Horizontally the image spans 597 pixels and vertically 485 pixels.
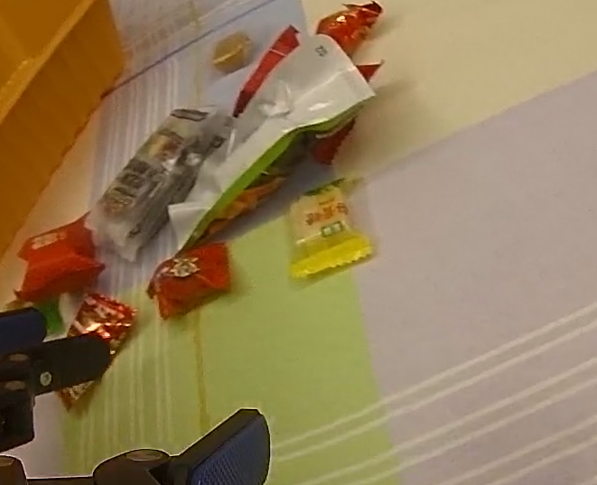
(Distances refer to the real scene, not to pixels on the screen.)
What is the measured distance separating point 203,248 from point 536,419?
0.16 meters

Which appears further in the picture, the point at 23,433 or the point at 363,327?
the point at 363,327

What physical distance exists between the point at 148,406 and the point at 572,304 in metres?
0.17

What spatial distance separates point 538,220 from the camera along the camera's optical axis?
0.741 feet

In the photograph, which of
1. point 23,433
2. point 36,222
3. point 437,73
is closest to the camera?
point 23,433

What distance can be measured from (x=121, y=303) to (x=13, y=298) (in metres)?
0.10

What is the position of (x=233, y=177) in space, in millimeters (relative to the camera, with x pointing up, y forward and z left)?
(27, 281, 27)

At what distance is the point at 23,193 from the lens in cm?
38.9

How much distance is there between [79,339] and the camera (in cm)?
25.2

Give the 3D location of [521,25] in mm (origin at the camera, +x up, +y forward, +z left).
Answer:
(100, 285, -98)

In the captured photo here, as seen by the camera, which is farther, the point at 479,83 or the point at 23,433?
the point at 479,83

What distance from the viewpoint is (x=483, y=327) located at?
214mm

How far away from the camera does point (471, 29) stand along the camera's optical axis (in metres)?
0.30

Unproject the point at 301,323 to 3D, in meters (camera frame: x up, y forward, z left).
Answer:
(-0.030, 0.252, -0.001)

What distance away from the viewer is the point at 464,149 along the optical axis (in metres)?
0.26

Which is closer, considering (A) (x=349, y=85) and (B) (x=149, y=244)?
(A) (x=349, y=85)

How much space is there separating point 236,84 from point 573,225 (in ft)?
0.69

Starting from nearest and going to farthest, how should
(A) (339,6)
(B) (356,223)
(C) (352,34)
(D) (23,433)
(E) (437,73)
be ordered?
(D) (23,433) → (B) (356,223) → (E) (437,73) → (C) (352,34) → (A) (339,6)

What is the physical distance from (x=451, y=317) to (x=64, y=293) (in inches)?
8.10

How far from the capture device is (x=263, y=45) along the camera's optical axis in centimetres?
37.1

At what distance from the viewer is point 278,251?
0.911ft

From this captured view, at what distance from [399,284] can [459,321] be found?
29 millimetres

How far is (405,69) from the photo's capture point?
0.994 ft
